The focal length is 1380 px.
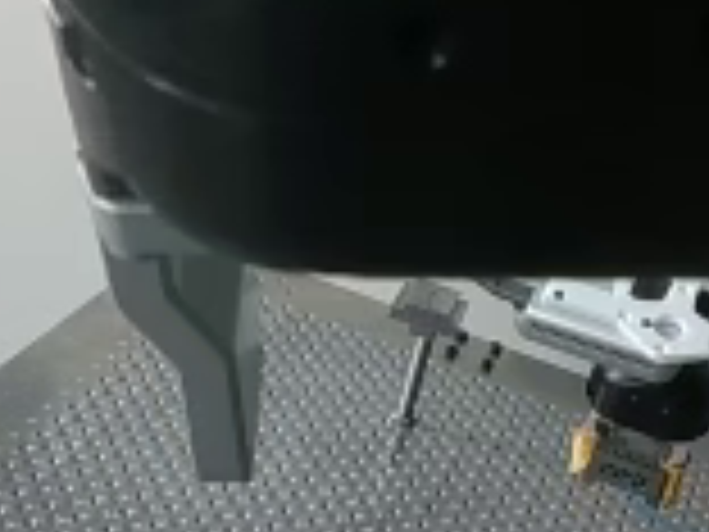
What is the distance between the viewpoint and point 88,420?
2.929ft

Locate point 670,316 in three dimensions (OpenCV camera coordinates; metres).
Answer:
(0.154, 0.024, 0.667)

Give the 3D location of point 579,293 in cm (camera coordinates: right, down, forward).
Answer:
(11.1, 1.3, 67.6)

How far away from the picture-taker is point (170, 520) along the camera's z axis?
0.819 m

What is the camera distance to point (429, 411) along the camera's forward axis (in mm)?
992

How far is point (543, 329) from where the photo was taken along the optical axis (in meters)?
0.681

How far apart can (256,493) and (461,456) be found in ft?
0.527

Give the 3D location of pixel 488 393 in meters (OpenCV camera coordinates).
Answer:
(0.101, 0.096, 1.036)

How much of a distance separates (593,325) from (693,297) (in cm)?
5.1

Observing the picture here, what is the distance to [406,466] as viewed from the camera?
925mm

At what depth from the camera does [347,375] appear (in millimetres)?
1014

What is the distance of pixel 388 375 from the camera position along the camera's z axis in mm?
1027

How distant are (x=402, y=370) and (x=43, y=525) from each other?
0.332 meters

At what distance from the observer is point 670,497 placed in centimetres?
79.1

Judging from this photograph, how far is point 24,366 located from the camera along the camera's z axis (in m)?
0.930
